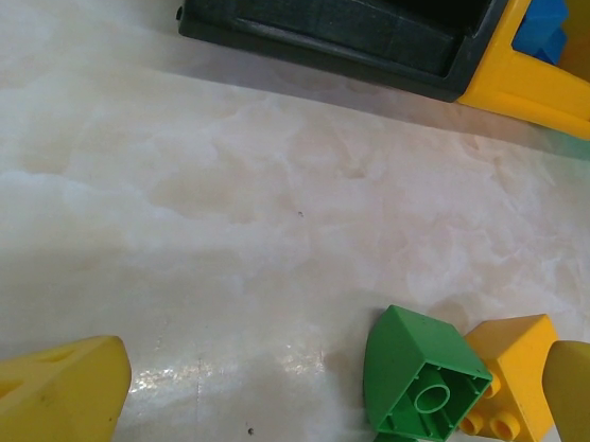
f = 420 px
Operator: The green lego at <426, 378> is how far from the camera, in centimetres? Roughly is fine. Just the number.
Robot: 14
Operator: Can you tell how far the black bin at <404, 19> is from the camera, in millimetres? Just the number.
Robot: 156
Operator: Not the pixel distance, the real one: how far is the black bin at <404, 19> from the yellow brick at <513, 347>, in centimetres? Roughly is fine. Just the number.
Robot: 13
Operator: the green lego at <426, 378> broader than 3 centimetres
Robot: Yep.
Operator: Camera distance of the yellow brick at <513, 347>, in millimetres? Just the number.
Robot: 150
